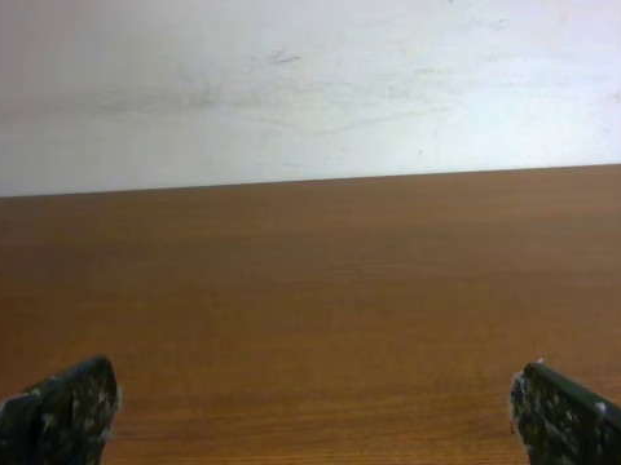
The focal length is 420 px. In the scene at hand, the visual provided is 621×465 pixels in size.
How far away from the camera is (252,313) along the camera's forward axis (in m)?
0.380

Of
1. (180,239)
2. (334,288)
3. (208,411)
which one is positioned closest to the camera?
(208,411)

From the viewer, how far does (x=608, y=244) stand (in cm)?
42.8

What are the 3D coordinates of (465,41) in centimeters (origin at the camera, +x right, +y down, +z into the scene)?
(20.0, -24.7, 53.5)

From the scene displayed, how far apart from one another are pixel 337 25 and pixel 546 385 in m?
0.536

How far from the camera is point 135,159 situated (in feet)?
2.061

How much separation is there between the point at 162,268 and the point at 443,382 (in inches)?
12.18

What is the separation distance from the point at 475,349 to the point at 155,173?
1.679 feet

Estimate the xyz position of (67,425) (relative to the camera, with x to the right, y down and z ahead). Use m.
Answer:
(-0.045, 0.036, 0.078)

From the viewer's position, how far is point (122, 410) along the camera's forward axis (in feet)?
0.986

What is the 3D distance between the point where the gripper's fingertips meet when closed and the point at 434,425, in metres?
0.212

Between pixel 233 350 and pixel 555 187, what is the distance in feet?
1.545

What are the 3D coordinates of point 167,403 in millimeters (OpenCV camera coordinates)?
(-102, 122, 302)

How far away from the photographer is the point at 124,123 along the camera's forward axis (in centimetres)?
60.1

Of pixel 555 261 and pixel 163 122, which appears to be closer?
pixel 555 261

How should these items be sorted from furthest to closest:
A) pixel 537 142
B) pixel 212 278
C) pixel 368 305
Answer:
pixel 537 142, pixel 212 278, pixel 368 305

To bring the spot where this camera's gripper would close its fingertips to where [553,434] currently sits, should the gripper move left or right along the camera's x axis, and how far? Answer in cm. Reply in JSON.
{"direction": "right", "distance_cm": 4.6}

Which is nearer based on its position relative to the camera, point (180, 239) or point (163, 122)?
point (180, 239)

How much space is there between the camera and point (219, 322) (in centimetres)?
37.3

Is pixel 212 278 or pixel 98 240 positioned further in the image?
pixel 98 240

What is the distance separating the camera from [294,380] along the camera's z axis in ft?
1.018

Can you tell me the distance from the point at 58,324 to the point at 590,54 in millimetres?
694

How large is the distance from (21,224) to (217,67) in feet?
1.117

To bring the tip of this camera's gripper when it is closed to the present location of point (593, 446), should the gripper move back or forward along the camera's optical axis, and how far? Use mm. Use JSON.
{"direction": "back", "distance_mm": 25}

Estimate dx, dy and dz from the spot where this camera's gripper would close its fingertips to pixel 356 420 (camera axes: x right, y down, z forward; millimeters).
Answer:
(28, 91, 182)

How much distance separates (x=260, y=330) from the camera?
360mm

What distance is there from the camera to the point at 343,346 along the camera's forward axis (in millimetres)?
336
